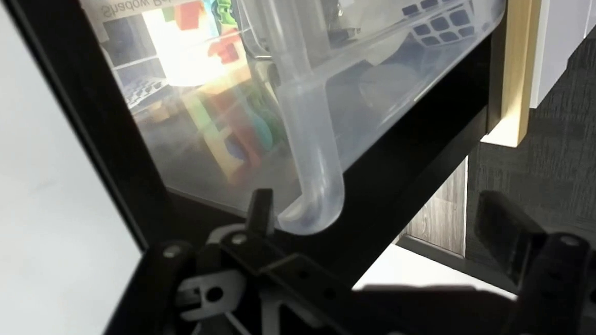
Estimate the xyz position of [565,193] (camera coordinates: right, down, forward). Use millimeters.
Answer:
(931, 91, 1295)

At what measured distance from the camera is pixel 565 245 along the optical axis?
11.2cm

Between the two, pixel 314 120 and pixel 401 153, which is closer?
pixel 314 120

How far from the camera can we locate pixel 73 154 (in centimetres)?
12.6

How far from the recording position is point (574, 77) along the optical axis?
3.645 ft

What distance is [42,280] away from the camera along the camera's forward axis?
0.429 ft

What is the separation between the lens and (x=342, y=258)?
9.88 inches

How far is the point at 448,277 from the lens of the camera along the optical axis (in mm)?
1794

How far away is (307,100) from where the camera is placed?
0.144 meters

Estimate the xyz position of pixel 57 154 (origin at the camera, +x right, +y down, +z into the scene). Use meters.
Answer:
(-0.077, -0.004, 0.123)

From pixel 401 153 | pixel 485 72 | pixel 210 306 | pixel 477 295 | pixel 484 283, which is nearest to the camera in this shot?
pixel 477 295

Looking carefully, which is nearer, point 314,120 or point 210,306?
point 210,306

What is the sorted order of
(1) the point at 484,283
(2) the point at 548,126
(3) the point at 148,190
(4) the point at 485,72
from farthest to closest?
(1) the point at 484,283 → (2) the point at 548,126 → (4) the point at 485,72 → (3) the point at 148,190

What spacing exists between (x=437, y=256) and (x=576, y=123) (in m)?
0.904

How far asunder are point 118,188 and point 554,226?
162.0 cm

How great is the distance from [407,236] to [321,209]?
6.268ft

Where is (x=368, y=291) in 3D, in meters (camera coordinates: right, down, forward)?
(0.018, 0.032, 0.097)

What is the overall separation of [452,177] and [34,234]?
163.0 centimetres

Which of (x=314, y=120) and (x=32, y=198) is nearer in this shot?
(x=32, y=198)

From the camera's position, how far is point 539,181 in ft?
4.390

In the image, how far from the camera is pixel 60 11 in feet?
0.367

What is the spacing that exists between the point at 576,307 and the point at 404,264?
200.7cm

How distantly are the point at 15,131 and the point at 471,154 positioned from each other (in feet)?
5.094
